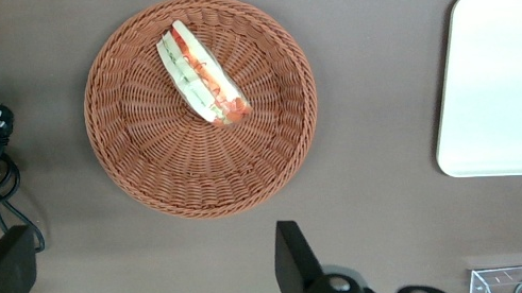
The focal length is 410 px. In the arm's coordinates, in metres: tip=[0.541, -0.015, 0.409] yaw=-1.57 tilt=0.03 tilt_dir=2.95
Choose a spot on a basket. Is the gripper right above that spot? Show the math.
Basket: at (185, 181)
Where the gripper would land: (198, 82)
Error right in the image ≈ -0.024 m
Error up in the image ≈ -0.158 m
Image right, in the arm's axes = (cos(yaw), sin(yaw)) = (cos(-1.57), sin(-1.57)) = (0.001, -1.000)
Image up, in the arm's axes = (-sin(yaw), cos(yaw)) = (1.000, 0.001)
Move = error right · image right + error up · image up = -0.024 · (0.001, -1.000) + (-0.158) · (1.000, 0.001) = (-0.158, 0.024) m
Goal = tip + move = (0.541, -0.015) + (-0.158, 0.024) = (0.383, 0.009) m
Length of the move = √((-0.158)² + 0.024²) = 0.160 m
Lined up (within 0.02 m)? 0.160 ≥ 0.02, so no
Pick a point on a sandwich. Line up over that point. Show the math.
Sandwich: at (203, 74)
Where the gripper would land: (198, 82)
Error right in the image ≈ 0.006 m
Error up in the image ≈ 0.009 m
Image right, in the arm's axes = (cos(yaw), sin(yaw)) = (cos(-1.57), sin(-1.57)) = (0.001, -1.000)
Image up, in the arm's axes = (-sin(yaw), cos(yaw)) = (1.000, 0.001)
Move = error right · image right + error up · image up = 0.006 · (0.001, -1.000) + 0.009 · (1.000, 0.001) = (0.009, -0.006) m
Goal = tip + move = (0.541, -0.015) + (0.009, -0.006) = (0.550, -0.021) m
Length of the move = √(0.009² + (-0.006)²) = 0.011 m
Lined up before moving (within 0.02 m)? 0.011 < 0.02, so yes
